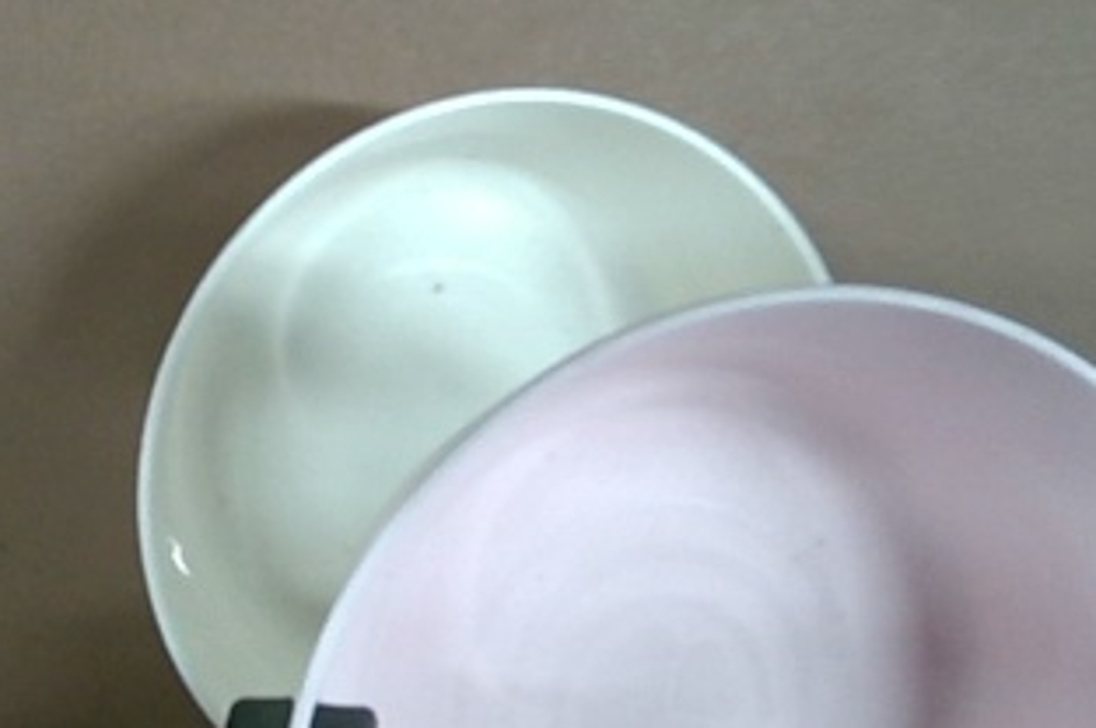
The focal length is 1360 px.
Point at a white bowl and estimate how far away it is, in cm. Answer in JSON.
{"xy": [488, 232], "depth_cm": 23.1}
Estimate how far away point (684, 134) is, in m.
0.225
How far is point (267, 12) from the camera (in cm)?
22.6
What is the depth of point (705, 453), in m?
0.174
